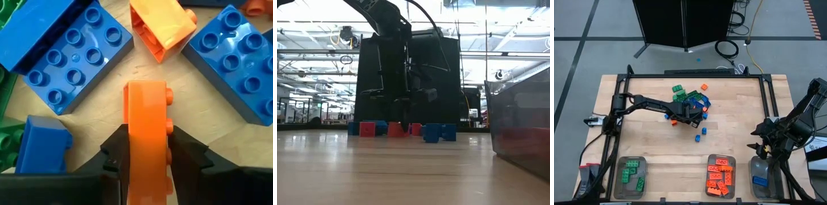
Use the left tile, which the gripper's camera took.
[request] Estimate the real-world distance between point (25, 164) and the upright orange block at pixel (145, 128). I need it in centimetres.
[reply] 6.4 centimetres.
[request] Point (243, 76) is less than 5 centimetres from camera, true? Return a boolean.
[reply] False
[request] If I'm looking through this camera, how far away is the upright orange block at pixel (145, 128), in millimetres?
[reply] 91 millimetres.
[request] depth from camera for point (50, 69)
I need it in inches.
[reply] 4.1 inches.
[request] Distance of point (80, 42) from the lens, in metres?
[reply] 0.102 metres.
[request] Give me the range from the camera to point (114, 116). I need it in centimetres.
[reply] 12.2 centimetres.
